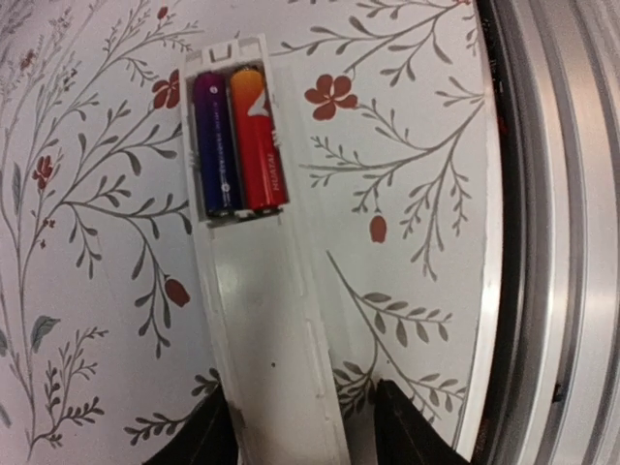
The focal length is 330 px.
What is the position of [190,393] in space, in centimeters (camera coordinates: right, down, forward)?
(-4.0, 5.7, 10.0)

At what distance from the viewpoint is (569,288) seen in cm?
9.4

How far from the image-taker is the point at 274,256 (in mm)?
94

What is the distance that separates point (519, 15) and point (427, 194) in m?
0.10

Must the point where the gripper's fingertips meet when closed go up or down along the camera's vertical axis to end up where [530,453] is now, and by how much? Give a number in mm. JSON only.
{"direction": "down", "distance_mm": 35}

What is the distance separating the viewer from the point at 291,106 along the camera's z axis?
110mm

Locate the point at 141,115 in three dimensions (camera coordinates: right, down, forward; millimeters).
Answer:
(-65, -44, 115)

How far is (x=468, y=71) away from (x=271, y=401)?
0.13 m

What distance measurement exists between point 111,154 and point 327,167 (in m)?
0.09

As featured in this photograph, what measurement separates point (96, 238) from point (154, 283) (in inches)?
1.27

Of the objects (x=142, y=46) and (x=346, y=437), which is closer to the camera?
(x=346, y=437)

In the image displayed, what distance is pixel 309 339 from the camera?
0.09 m

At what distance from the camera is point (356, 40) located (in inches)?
4.39

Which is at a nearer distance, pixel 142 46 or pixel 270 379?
pixel 270 379

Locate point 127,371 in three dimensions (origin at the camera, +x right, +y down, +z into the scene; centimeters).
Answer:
(-6.7, 5.3, 10.3)

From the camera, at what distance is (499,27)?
11.2cm

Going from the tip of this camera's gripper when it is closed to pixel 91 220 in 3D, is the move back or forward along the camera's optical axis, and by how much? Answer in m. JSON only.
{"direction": "forward", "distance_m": 0.018}

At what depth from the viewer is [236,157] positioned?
92 millimetres

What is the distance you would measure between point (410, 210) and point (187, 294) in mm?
78

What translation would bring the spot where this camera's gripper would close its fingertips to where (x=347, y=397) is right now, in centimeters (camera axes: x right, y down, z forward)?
(1.3, 0.3, 0.3)

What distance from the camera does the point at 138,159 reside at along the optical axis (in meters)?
0.11

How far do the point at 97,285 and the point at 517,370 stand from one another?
0.16 meters

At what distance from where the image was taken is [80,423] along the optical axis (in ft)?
0.33

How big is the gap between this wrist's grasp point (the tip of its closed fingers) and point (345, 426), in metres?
0.02
